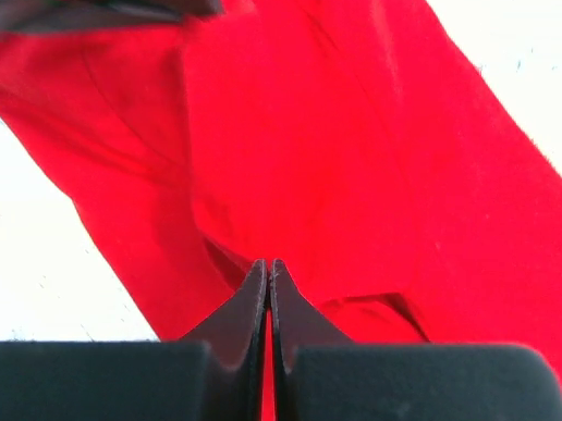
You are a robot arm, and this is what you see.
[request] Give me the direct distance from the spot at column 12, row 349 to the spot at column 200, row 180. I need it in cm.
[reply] It's about 17.8 centimetres.
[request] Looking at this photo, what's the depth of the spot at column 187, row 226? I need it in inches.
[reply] Roughly 8.5 inches from the viewpoint.
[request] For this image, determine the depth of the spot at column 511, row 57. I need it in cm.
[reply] Somewhere near 23.8 centimetres.
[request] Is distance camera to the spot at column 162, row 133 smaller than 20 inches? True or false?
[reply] True.
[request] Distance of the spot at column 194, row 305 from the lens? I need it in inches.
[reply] Estimated at 8.5 inches.
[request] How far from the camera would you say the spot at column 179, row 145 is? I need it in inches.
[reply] Roughly 8.6 inches.
